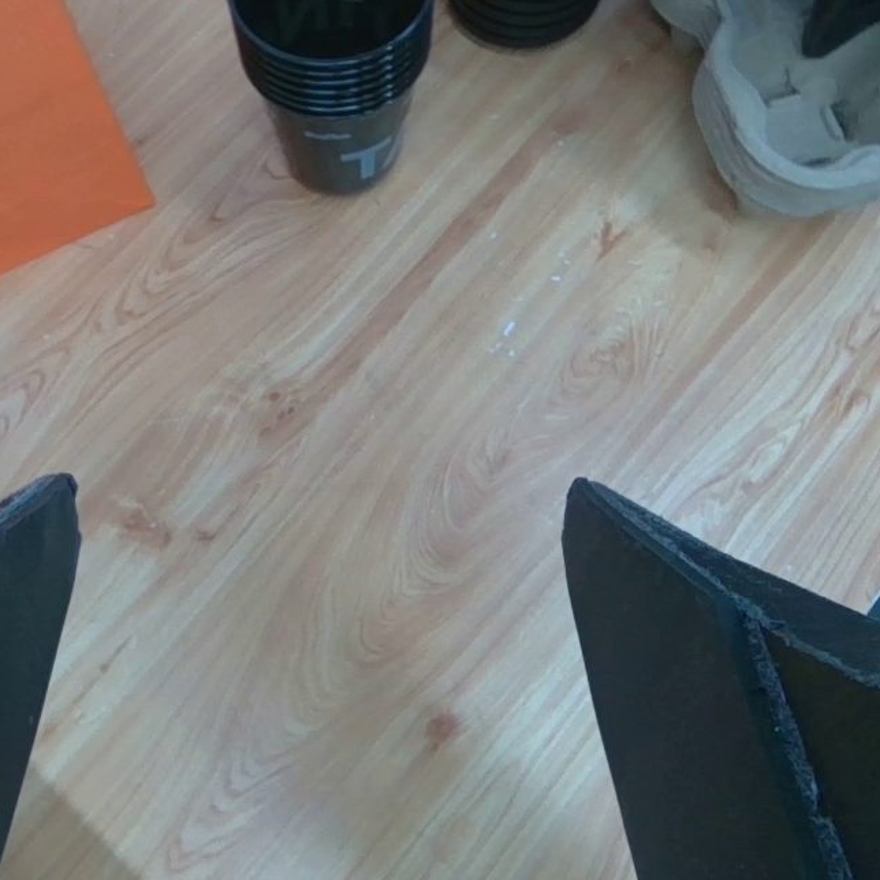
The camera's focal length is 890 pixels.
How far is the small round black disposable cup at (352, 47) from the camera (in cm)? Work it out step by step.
Actual size ≈ 8.3 cm
Edge pixels: (238, 47), (429, 47)
Size in the image = 429 - 238 = 191 px
Distance = focal length * actual size / size in the image = 890 * 8.3 / 191 = 38.7 cm
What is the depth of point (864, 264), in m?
0.458
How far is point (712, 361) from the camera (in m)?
0.447
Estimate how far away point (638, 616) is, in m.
0.113
